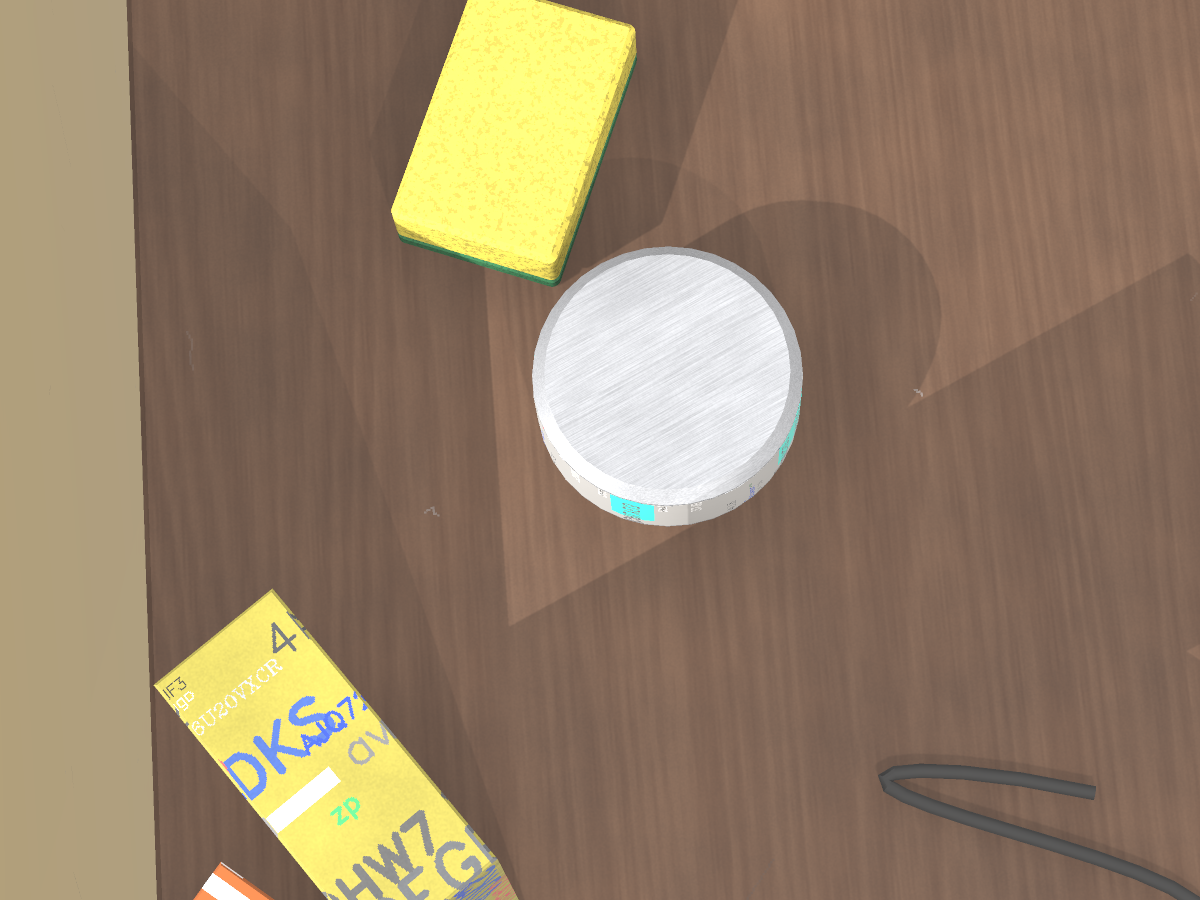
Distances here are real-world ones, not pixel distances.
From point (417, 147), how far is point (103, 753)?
53.8 cm

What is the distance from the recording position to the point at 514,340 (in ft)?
3.124

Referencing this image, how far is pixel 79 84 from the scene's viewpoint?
4.820ft

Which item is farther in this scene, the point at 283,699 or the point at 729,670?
the point at 729,670

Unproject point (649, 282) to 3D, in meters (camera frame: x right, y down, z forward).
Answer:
(0.016, -0.053, 0.919)

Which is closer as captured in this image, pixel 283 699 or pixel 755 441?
pixel 283 699

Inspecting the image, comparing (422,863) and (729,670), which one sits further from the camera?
(729,670)

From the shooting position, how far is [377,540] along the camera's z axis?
3.070 ft

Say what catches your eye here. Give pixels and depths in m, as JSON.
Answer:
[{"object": "can", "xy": [667, 385], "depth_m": 0.910}]

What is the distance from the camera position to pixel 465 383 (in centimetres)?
94.9

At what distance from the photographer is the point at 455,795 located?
2.996 feet

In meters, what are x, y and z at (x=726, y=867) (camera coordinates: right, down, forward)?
(0.039, 0.130, 0.904)

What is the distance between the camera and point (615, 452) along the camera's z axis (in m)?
0.905

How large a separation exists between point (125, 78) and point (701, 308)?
0.771m

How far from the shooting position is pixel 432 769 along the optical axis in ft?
3.004

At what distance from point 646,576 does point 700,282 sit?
0.095m

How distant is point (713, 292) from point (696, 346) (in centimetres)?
1.9

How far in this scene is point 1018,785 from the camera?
2.969 feet
